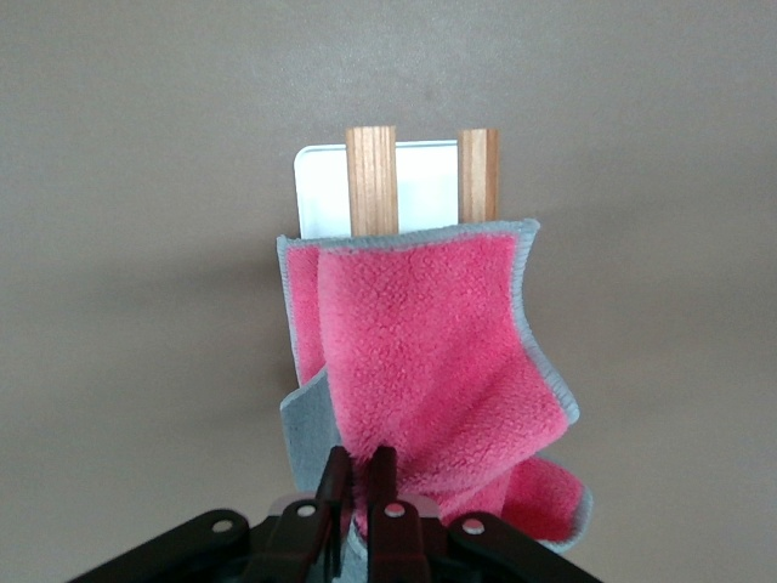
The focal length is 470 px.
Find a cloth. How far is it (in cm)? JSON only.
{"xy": [438, 373], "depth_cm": 15.7}
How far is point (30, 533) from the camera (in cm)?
29.6
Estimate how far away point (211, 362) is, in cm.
27.9
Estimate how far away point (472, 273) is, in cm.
16.0
